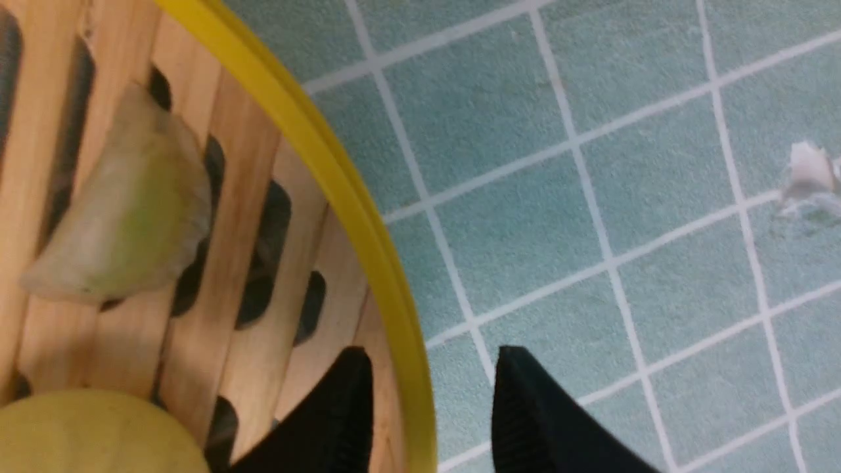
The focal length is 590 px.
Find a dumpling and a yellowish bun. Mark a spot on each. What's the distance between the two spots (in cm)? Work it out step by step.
Dumpling: pixel (124, 216), depth ≈ 11.3 cm
Yellowish bun: pixel (85, 433), depth ≈ 11.0 cm
Gap in the image plane ≈ 4.1 cm
Depth gap = 11.3 − 11.0 = 0.3 cm
Distance = √(gap in the image plane² + depth gap²) = √(4.1² + 0.3²) = 4.1 cm
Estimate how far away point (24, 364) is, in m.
0.128
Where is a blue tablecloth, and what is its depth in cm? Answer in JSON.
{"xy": [526, 230], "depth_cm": 17.5}
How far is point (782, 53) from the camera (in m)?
0.182
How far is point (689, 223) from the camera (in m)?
0.186
